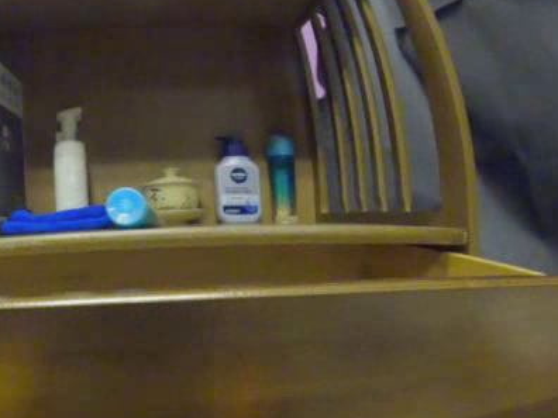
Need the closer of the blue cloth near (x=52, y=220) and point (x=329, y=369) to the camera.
point (x=329, y=369)
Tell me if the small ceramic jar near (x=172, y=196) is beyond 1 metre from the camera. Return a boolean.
False
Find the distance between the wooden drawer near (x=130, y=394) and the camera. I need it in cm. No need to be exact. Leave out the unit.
11
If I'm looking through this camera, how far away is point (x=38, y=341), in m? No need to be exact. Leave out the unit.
0.10
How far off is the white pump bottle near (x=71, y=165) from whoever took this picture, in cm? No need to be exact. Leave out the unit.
54
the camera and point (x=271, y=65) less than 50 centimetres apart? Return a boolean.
False
